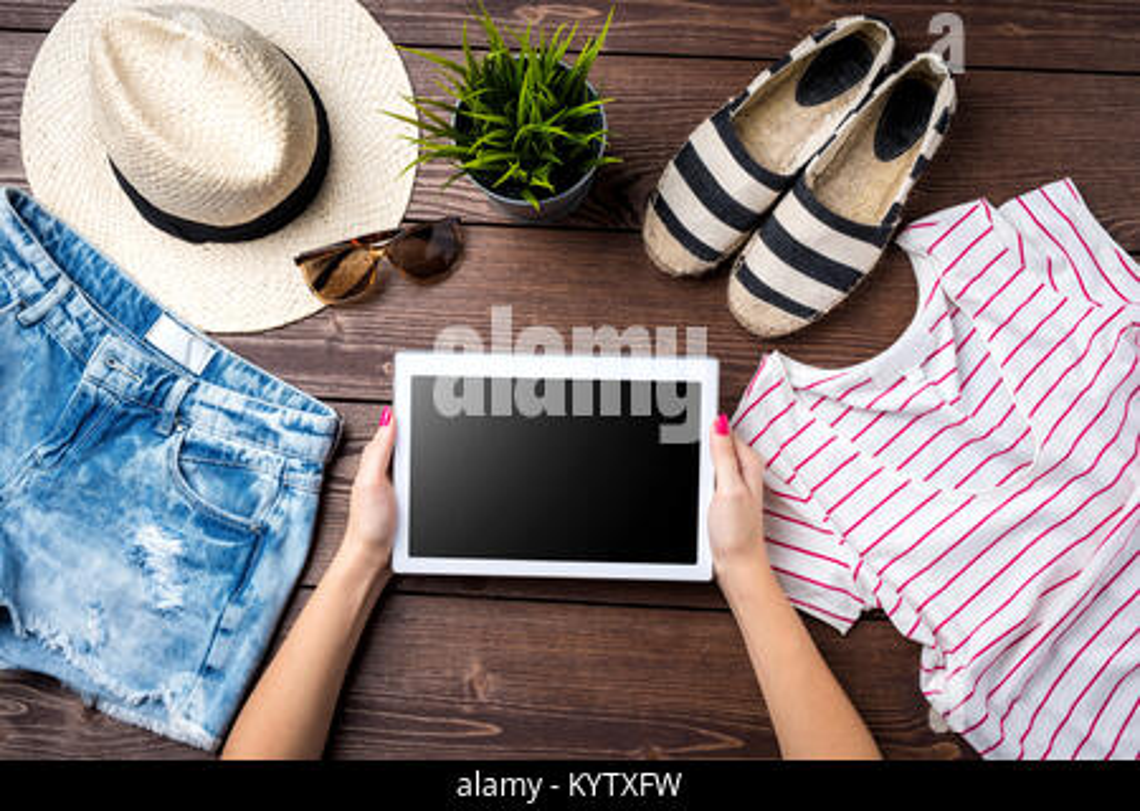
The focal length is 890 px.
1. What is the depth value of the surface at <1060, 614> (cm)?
approximately 66.4 centimetres
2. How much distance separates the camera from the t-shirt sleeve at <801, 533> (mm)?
approximately 706 millimetres
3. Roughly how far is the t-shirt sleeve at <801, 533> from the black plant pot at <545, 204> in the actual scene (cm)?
approximately 32.7 centimetres
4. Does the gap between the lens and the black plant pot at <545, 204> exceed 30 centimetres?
yes
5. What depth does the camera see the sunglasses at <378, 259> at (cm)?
approximately 70.0 centimetres
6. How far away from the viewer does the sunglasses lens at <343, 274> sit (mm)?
approximately 697 millimetres
